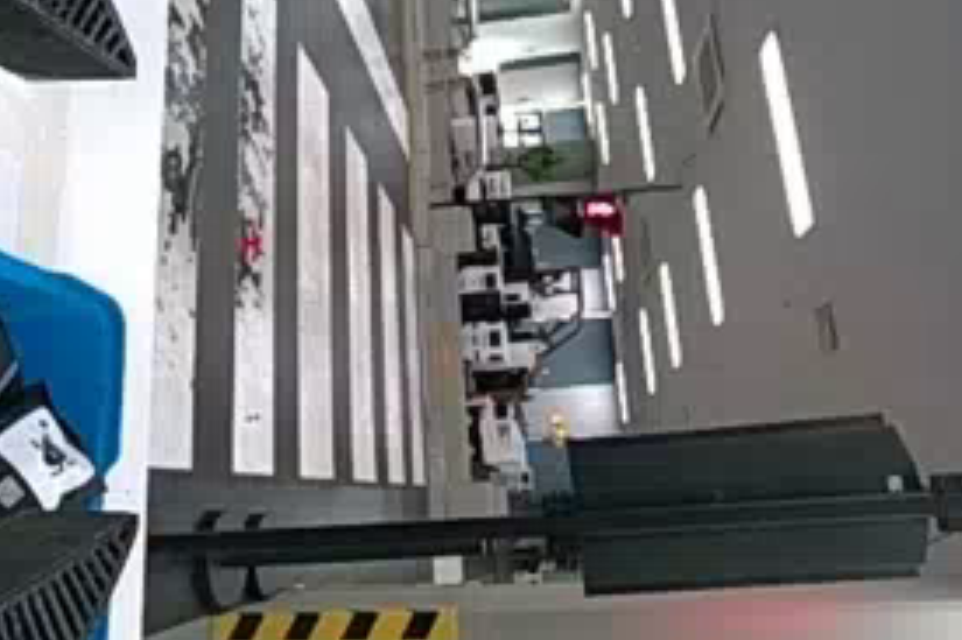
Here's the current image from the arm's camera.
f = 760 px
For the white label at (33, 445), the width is 3.3cm.
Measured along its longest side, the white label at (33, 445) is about 5.3cm.
